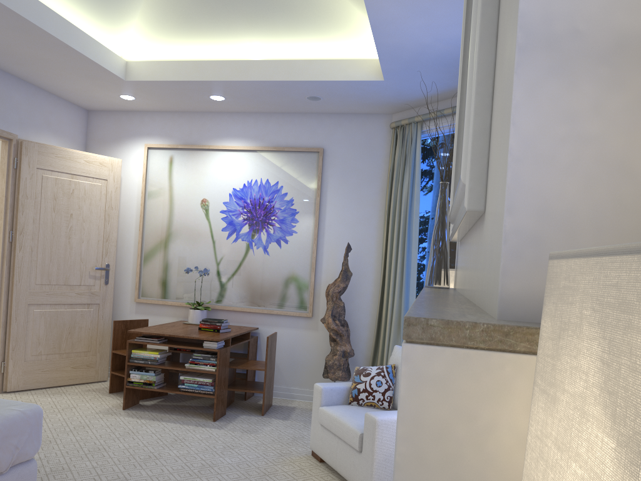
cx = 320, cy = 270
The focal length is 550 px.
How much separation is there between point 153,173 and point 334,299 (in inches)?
82.1

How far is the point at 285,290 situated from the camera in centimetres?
485

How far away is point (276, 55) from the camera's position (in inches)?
163

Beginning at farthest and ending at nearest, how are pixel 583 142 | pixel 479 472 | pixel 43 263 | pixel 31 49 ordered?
1. pixel 43 263
2. pixel 31 49
3. pixel 583 142
4. pixel 479 472

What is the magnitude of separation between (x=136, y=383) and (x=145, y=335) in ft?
1.30

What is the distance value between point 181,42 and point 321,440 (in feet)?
10.0

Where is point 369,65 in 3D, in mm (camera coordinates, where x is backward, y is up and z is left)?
(-3889, 1436, -345)

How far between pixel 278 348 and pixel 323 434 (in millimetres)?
1671

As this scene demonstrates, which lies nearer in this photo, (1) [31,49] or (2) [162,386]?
(1) [31,49]

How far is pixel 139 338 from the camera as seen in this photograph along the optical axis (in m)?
4.19

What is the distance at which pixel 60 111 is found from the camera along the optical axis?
488cm

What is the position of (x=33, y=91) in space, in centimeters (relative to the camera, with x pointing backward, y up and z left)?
(-454, 146, 235)

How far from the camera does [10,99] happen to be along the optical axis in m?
4.31

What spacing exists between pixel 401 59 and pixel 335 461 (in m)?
2.45

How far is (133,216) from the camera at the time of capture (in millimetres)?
5159

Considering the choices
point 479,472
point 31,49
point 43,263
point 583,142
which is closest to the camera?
point 479,472

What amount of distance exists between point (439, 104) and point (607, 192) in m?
3.88

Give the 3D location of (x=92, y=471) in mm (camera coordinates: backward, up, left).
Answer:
(-2973, -1078, 1224)

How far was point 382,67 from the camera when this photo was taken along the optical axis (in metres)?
3.63

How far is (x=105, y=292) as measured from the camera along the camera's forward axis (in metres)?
4.98

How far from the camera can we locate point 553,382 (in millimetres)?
409

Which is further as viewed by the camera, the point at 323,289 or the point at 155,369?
the point at 323,289

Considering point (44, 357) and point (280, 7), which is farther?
point (44, 357)
